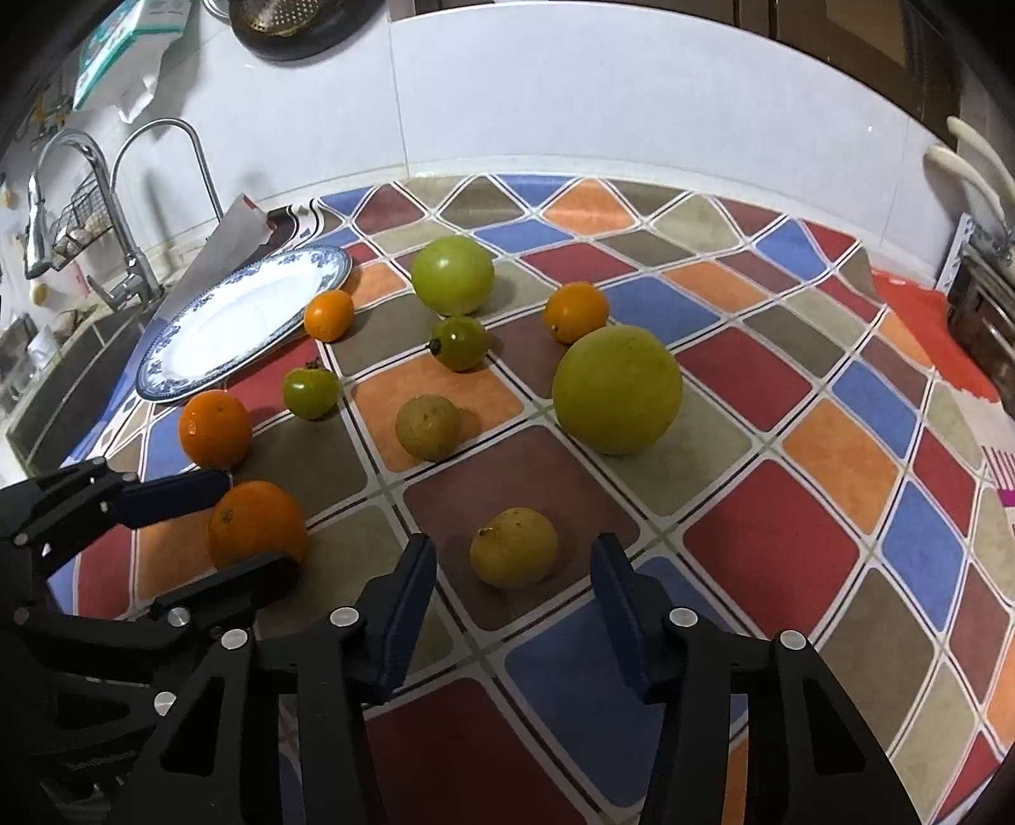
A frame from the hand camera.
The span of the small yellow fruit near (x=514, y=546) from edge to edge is 2.9 cm.
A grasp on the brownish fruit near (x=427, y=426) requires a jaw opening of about 2.6 cm.
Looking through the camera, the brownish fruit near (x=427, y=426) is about 14.9 cm away.
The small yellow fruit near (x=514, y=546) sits 11.5 cm from the camera.
